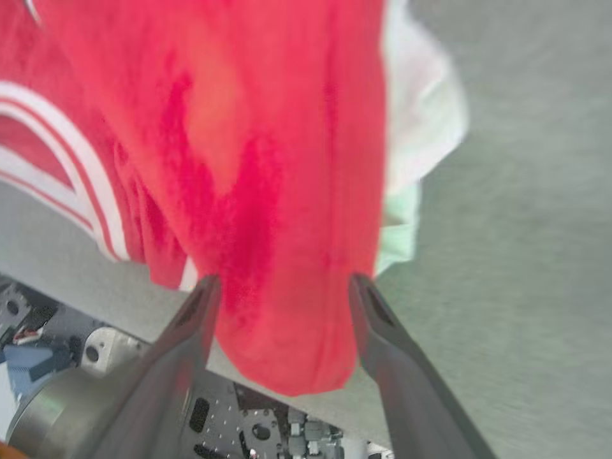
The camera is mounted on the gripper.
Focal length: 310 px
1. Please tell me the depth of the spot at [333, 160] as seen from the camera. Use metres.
around 0.122 metres
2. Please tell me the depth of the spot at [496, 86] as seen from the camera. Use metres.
around 0.132 metres
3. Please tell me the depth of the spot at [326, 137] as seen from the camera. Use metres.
around 0.120 metres
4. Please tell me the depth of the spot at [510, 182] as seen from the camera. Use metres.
around 0.138 metres
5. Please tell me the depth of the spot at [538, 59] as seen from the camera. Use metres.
around 0.125 metres
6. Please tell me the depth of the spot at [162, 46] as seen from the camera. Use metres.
around 0.126 metres
